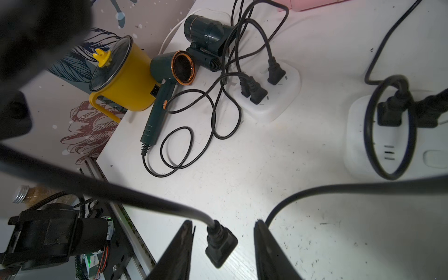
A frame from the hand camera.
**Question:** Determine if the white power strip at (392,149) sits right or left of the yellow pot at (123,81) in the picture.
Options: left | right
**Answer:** right

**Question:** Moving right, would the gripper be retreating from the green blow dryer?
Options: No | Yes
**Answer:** Yes

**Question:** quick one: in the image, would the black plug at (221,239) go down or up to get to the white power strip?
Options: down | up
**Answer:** up

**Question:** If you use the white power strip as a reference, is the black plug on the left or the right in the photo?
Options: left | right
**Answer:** left

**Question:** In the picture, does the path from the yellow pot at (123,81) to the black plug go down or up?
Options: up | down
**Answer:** down

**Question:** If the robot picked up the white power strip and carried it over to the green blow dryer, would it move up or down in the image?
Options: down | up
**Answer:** up

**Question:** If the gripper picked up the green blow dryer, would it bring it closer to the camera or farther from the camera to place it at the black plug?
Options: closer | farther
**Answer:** closer

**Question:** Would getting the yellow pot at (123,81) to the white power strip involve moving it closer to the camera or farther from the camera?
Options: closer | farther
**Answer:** closer

